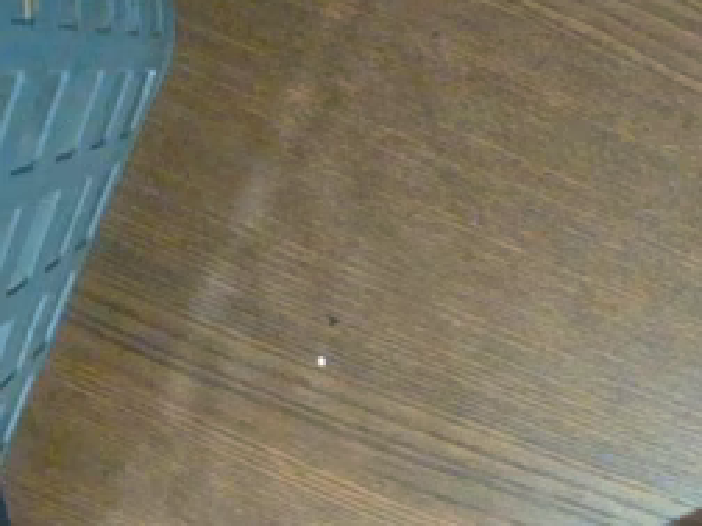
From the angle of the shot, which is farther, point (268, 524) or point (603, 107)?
point (268, 524)

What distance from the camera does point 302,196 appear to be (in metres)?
0.319

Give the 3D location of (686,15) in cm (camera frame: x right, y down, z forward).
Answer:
(11.1, -8.2, 28.4)

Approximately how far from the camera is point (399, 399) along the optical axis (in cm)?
32.8

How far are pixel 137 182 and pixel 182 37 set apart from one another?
53 millimetres

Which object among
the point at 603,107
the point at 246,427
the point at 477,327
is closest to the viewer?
the point at 603,107

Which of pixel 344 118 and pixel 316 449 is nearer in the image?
pixel 344 118

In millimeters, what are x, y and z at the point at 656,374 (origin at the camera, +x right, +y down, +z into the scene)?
(107, 39, 310)

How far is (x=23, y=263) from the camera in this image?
0.234m

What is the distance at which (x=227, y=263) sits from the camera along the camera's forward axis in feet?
1.077

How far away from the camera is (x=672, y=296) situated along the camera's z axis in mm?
304

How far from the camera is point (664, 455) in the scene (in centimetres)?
31.5

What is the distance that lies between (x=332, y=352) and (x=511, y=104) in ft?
0.353

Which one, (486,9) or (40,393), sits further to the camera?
(40,393)

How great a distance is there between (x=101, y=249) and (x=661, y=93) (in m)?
0.203

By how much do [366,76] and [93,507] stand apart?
189 mm

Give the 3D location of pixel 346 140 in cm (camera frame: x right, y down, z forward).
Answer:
(-0.1, -4.3, 31.2)

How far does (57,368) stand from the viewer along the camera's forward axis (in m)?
0.347

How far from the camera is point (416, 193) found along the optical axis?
312 millimetres

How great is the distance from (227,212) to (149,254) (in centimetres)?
3.2

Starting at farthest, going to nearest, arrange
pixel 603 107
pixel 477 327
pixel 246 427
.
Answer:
pixel 246 427, pixel 477 327, pixel 603 107

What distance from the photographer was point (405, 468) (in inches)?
13.09

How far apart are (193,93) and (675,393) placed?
19.8cm
